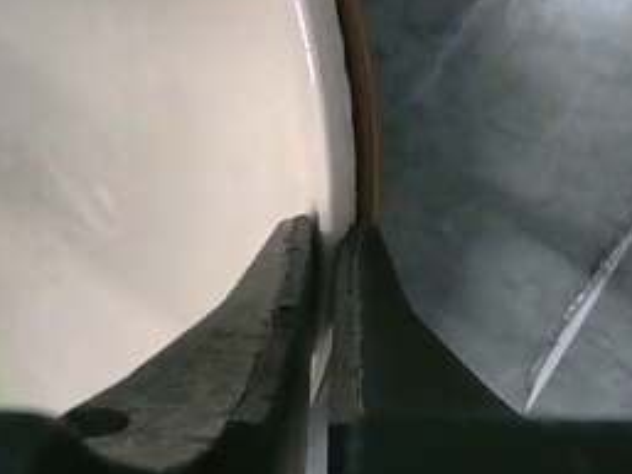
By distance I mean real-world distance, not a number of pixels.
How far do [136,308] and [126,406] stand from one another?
0.392ft

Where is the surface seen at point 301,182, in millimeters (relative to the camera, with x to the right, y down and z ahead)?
(-2, -9, 154)

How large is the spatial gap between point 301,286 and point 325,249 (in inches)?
0.89

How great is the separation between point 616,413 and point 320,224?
0.070 meters

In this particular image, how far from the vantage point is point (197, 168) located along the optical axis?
0.171 meters

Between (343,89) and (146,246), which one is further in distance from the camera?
(146,246)

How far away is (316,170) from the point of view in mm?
137

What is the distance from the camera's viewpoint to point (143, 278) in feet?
0.640

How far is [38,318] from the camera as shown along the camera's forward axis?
0.222 meters

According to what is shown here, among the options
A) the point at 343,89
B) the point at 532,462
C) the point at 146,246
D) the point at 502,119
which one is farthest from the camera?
the point at 146,246

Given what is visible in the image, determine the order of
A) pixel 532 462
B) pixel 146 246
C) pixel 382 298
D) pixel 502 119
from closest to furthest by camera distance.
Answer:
1. pixel 532 462
2. pixel 382 298
3. pixel 502 119
4. pixel 146 246

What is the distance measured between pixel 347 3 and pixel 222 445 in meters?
0.079

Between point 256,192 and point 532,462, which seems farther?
point 256,192

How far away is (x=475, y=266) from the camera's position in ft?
0.577

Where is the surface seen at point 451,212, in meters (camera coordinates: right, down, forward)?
(0.024, -0.005, 0.174)

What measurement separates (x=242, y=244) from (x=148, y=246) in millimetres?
28

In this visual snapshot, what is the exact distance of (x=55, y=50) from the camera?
7.30 inches

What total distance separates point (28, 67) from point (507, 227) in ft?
0.327

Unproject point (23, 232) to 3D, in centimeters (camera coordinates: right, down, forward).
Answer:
(-6.4, -0.1, 21.5)

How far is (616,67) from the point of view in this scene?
0.473 feet

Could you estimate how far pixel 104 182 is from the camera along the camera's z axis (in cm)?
19.2

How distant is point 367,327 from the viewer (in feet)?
0.332

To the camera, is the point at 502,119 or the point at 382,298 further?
the point at 502,119
